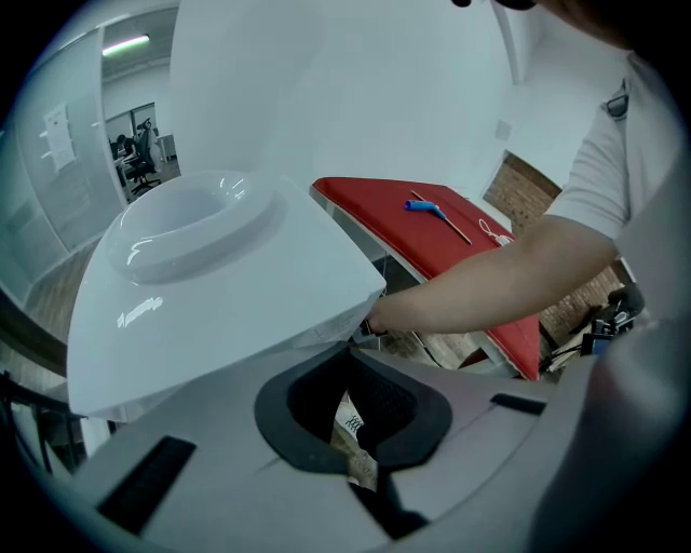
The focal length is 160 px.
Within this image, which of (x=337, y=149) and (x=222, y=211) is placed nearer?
(x=222, y=211)

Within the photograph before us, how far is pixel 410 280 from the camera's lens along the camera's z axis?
1.369 meters

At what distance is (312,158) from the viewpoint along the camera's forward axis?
1.464 ft

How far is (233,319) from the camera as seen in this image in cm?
8.7

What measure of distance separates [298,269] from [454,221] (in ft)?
2.188

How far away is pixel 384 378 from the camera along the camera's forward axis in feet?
0.217

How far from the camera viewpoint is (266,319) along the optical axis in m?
0.094

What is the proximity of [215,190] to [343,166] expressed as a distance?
0.504 m

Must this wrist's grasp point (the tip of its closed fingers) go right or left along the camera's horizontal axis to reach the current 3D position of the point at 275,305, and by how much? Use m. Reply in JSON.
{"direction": "left", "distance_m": 0.054}

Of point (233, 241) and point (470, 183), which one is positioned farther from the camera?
point (470, 183)

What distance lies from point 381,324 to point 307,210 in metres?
0.268

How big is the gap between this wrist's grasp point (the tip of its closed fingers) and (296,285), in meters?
0.062

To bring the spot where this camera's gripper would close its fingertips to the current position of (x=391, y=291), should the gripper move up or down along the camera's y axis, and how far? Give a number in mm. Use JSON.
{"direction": "down", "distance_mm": 88}

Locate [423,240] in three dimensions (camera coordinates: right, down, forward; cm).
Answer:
(20.6, -8.6, 40.2)

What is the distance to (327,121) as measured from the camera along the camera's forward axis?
0.379m

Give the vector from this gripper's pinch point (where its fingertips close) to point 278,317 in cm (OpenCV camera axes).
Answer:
(-5.1, -2.5, -1.3)

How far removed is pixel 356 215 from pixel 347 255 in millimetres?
330

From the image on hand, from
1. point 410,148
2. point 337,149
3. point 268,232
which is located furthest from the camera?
point 410,148

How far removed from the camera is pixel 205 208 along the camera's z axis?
5.38 inches

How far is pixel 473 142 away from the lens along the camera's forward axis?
89.5 centimetres

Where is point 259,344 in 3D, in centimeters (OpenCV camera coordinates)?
(-5.0, 4.1, 8.4)

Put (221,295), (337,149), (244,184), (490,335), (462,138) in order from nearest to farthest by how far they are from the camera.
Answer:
(221,295), (244,184), (490,335), (337,149), (462,138)

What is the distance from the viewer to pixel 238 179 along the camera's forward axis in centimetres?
17.6

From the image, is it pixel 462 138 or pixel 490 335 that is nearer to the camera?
pixel 490 335

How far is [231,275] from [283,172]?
0.457 m

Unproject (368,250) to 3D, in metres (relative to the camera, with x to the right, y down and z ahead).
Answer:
(0.155, -0.156, 1.092)

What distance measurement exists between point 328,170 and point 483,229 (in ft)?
2.402
